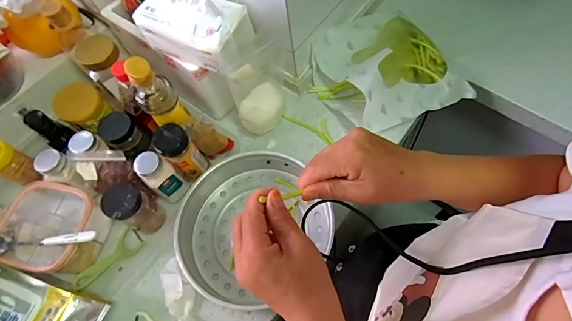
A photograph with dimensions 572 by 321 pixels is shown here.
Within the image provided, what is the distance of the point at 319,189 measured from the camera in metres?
0.334

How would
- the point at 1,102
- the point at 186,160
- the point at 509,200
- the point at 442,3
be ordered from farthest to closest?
1. the point at 442,3
2. the point at 1,102
3. the point at 186,160
4. the point at 509,200

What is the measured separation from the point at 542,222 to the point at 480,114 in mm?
716

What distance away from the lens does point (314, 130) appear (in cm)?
72.9

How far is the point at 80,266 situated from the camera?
2.148 feet

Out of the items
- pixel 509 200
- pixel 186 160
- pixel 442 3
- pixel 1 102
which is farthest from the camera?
pixel 442 3

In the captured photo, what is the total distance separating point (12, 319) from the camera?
0.544 meters

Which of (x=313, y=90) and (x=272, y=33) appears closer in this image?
(x=272, y=33)

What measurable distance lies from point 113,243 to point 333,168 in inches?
20.12

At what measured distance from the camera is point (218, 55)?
0.558 m

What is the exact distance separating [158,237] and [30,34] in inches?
17.37

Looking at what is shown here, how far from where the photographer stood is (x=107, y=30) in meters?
0.762

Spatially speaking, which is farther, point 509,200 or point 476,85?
point 476,85

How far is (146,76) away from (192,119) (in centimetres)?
13.3

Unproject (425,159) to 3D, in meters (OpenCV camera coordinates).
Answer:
(0.134, -0.001, 0.332)

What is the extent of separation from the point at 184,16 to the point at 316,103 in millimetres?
311

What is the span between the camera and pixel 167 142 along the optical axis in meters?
0.591

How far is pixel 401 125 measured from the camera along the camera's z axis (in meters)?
0.670

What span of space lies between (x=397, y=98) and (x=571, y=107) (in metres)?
0.362

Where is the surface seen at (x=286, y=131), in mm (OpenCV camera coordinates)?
(3, -60, 747)

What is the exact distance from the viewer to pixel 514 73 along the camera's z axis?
740 mm

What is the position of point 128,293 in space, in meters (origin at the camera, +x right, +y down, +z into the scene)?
(-0.261, 0.223, 0.631)

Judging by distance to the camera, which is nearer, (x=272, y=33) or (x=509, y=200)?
(x=509, y=200)
